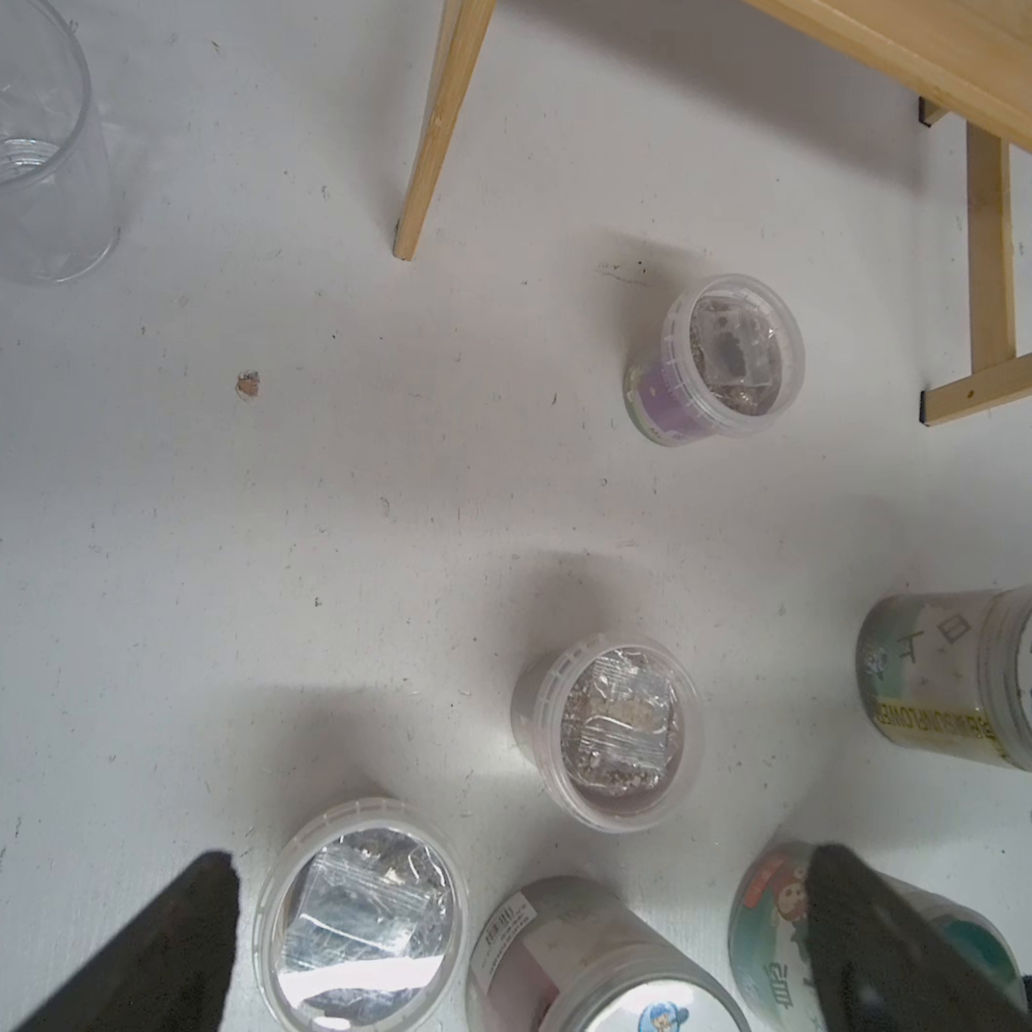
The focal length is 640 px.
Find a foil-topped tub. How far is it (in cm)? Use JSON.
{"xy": [361, 918], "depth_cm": 21.5}
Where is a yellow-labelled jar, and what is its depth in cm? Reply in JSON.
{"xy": [992, 685], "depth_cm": 30.1}
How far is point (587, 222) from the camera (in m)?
0.357
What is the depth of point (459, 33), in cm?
19.0
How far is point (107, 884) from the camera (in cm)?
24.2
